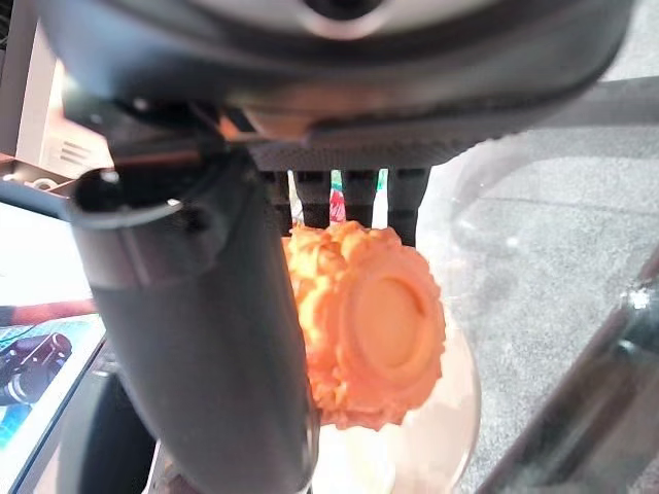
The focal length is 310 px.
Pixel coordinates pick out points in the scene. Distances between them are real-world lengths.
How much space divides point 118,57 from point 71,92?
0.01 meters

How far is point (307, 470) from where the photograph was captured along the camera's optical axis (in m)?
0.08

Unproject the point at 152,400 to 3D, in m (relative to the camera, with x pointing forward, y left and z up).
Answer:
(0.057, 0.032, -0.026)

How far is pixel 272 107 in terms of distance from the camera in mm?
49

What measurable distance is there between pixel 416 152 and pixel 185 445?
7.9 centimetres

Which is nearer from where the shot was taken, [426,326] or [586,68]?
[586,68]

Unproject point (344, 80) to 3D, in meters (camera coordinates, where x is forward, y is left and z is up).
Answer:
(0.045, -0.002, 0.025)

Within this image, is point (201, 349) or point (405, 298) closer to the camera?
point (201, 349)

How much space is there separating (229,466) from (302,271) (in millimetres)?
59

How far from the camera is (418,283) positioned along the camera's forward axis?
118 millimetres

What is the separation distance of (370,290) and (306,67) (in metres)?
0.07

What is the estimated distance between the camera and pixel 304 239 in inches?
4.68

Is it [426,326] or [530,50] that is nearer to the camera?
[530,50]

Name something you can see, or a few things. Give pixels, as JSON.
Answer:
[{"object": "pineapple", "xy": [376, 325]}]

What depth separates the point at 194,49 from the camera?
4.2 centimetres

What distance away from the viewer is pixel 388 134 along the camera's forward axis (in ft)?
0.18

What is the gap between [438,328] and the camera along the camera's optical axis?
0.12 m

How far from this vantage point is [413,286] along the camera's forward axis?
11.7cm
